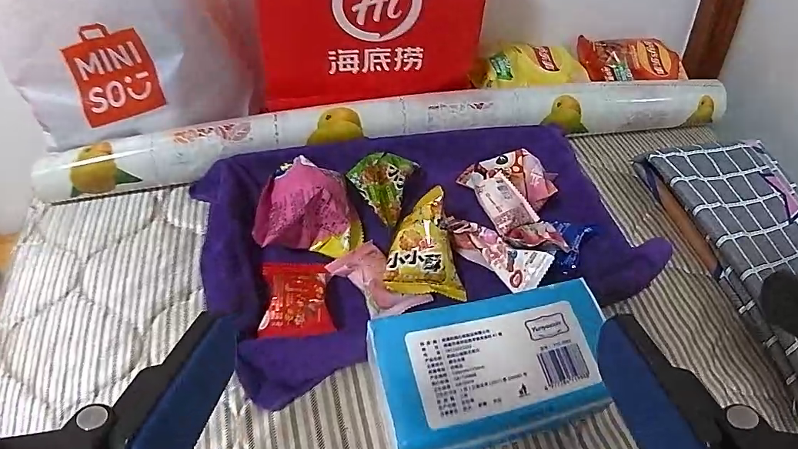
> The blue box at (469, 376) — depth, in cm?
26.2 cm.
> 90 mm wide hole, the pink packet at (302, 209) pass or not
Yes.
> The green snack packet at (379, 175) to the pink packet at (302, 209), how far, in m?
0.078 m.
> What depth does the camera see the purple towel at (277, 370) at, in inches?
11.5 in.
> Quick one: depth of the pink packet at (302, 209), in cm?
35.5 cm.
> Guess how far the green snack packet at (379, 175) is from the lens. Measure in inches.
15.8 in.
